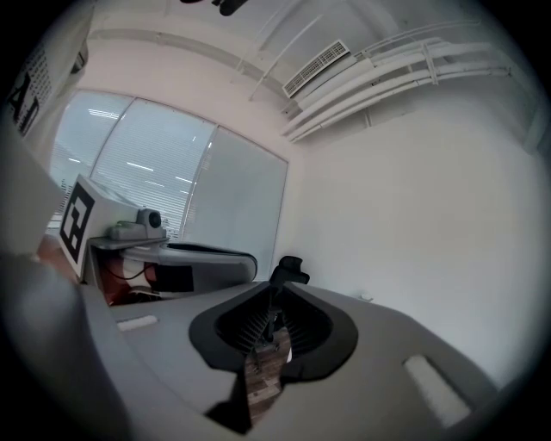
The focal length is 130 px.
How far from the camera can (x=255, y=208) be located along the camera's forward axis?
1.531 metres

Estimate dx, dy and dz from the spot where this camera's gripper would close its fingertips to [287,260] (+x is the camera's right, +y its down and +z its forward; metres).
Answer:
(0.145, 0.447, 1.403)

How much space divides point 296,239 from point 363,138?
154.4 cm

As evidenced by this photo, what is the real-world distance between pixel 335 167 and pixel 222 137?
1411 millimetres

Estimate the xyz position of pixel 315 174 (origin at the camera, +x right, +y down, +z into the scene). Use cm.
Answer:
(55.7, -63.2, 176.3)

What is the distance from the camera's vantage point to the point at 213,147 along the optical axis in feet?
4.106

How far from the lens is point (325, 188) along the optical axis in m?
1.571

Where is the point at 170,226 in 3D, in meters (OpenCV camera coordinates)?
(-0.994, 0.069, 1.019)

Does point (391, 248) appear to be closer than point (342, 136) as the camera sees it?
Yes

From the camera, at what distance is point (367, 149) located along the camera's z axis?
1162 mm

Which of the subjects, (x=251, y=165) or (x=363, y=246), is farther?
(x=251, y=165)

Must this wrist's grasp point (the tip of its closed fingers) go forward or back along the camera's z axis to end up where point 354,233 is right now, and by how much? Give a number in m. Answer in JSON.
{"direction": "forward", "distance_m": 1.041}

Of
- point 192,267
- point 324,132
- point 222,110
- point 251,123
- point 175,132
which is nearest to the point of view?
point 192,267

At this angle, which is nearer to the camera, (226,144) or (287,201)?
(226,144)

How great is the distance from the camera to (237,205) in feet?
4.614

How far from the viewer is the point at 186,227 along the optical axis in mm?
1107

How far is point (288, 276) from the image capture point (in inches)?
55.66

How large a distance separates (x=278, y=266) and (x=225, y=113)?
2.067 m

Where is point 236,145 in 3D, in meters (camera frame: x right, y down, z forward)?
(-0.479, -0.869, 1.402)

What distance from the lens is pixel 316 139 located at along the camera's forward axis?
1887mm

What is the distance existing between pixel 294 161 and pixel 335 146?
637 mm

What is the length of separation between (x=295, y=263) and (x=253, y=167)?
1249 mm

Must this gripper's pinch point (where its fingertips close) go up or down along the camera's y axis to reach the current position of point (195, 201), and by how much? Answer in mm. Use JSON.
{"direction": "up", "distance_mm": 227}

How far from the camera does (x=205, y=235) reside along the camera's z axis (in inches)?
47.56

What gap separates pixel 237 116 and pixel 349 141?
147.2 cm

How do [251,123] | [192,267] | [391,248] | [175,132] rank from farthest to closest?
[251,123] → [175,132] → [391,248] → [192,267]

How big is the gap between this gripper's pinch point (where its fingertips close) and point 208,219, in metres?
1.315
